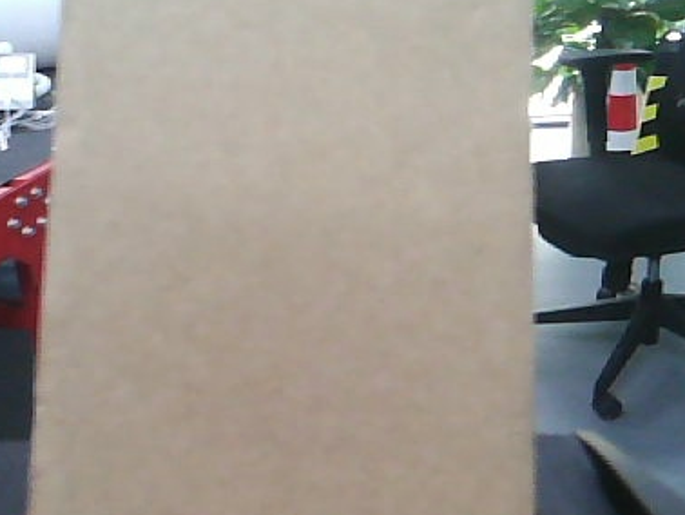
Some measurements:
<question>depth of the point at (428, 66)</question>
<answer>8.4 cm</answer>
<question>At which pixel can you see the cardboard box, and how far away, in cm?</question>
<answer>(289, 298), 8.2 cm</answer>
<question>How far away from the viewer does the point at (434, 247) sit?</question>
<answer>8.3 cm</answer>
